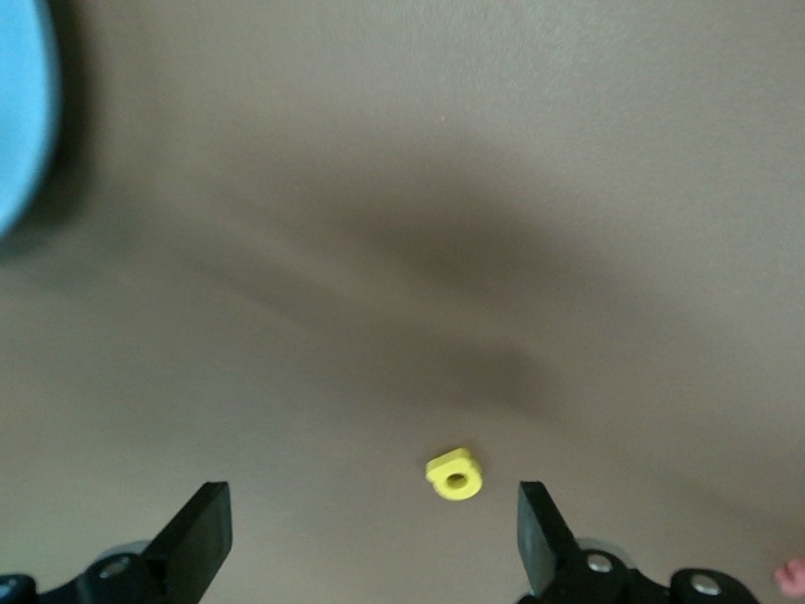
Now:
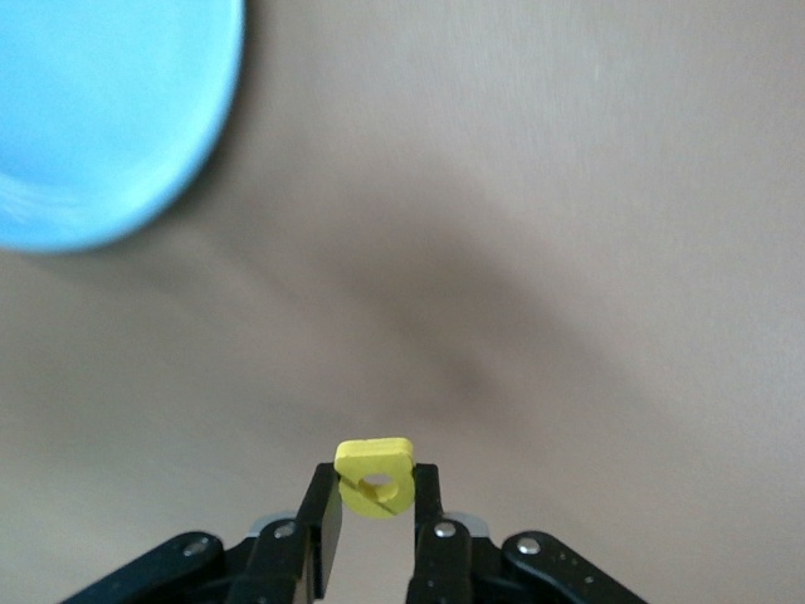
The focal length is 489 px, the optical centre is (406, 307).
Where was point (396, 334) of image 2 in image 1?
[307, 290]
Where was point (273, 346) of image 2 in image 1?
[197, 326]
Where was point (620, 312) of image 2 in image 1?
[521, 222]
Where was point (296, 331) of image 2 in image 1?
[213, 307]
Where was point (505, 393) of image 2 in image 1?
[428, 328]
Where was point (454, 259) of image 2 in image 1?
[340, 203]
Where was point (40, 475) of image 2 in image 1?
[35, 485]
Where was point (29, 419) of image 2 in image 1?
[8, 437]
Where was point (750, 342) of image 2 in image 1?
[665, 225]
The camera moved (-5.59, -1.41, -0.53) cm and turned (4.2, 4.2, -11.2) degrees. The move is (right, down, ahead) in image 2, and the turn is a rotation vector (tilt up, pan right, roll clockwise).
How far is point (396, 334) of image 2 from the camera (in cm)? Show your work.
In image 1: (307, 290)
Lens distortion: small
Without the rotation = (307, 290) rotated by (-4.2, -4.2, 11.2) degrees = (271, 303)
Parallax in x = 271 - 396 = -125 px
Pixels from centre = 271 - 406 = -135 px
Depth = (focal length * move right - pixels from centre * move ahead) / parallax = (489 * (-5.59) - (-135) * (-0.53)) / (-125) = (-2733.51 - 71.55) / (-125) = -2805.06 / (-125) = 22.4 cm
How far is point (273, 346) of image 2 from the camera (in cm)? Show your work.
In image 1: (197, 326)
Lens distortion: small
Without the rotation = (197, 326) rotated by (-4.2, -4.2, 11.2) degrees = (150, 317)
Parallax in x = 150 - 273 = -123 px
Pixels from centre = 150 - 406 = -256 px
Depth = (focal length * move right - pixels from centre * move ahead) / parallax = (489 * (-5.59) - (-256) * (-0.53)) / (-123) = (-2733.51 - 135.68) / (-123) = -2869.19 / (-123) = 23.3 cm
